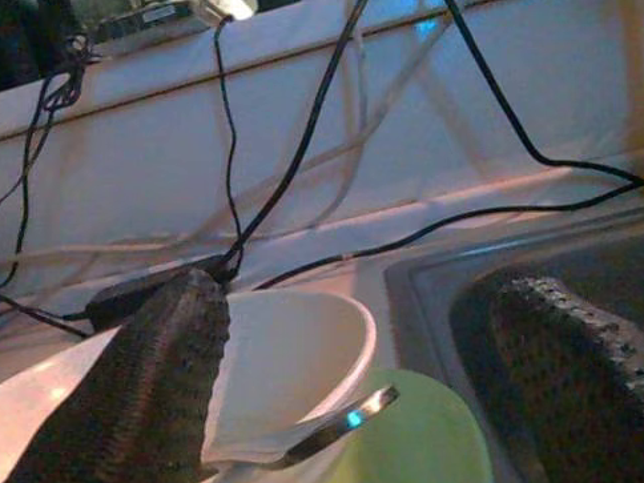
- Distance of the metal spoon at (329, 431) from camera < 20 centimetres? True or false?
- True.
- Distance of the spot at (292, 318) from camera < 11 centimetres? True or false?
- False.
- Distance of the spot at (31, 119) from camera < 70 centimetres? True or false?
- True.
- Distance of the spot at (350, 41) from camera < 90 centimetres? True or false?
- True.
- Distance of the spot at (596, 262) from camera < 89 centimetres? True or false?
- True.
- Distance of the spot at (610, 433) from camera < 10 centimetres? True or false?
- True.
